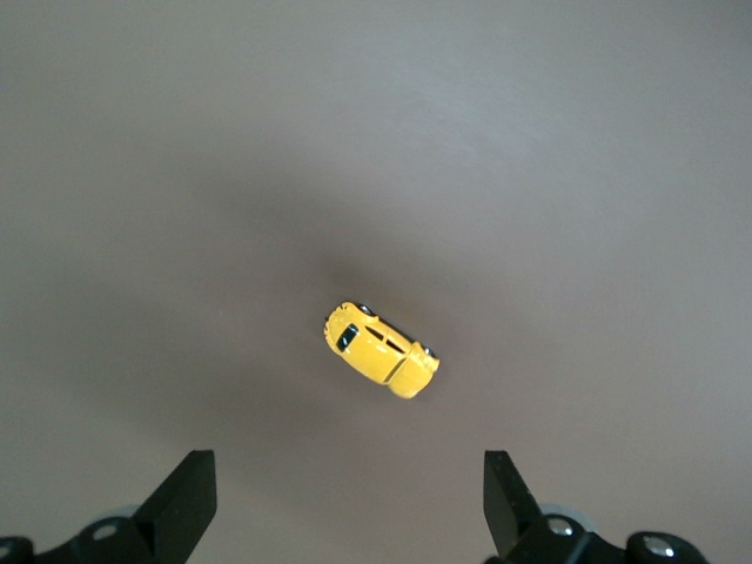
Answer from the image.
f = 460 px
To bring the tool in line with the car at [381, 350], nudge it right.
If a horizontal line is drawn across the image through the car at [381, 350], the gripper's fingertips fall below it.
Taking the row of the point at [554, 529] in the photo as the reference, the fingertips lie above it.
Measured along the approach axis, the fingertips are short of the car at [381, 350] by 21.5 centimeters.
